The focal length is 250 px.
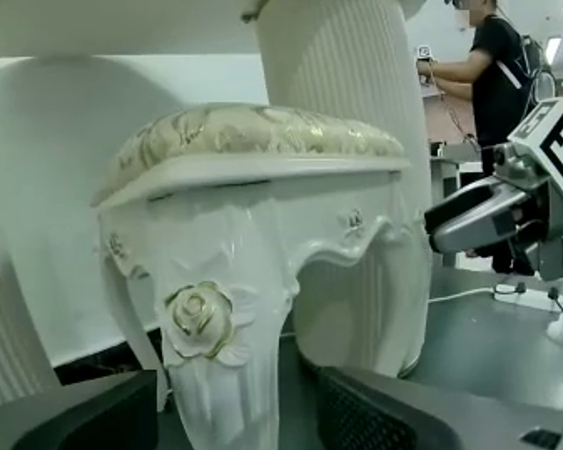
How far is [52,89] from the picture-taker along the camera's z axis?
0.362 meters

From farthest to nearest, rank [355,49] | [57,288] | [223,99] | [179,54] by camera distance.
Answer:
[223,99], [179,54], [57,288], [355,49]

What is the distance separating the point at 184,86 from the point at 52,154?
36.0cm

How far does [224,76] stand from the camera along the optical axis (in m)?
0.655

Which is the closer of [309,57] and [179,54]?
[309,57]

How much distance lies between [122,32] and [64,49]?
0.127 metres

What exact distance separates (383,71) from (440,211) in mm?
216

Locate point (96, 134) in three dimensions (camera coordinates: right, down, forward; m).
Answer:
(-0.391, -0.207, 0.445)

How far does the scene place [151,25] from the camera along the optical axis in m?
0.394

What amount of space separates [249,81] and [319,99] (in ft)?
1.501

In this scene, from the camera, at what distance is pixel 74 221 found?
42.8cm

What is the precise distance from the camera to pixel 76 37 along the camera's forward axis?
13.02 inches

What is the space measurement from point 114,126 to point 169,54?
0.762 ft

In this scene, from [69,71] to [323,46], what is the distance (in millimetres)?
504

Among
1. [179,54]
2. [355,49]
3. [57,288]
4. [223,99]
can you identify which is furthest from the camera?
[223,99]

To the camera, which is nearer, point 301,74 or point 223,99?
point 301,74

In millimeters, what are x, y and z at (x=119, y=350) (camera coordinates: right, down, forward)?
(-405, 318, 509)

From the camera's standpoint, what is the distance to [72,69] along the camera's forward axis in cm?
38.3

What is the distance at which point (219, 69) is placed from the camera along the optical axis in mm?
639

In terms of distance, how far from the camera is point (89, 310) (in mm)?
462

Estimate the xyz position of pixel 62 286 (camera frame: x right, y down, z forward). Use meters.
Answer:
(-0.476, 0.130, 0.416)

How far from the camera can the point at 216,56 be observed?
614mm

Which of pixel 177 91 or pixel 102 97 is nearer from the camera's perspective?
pixel 102 97
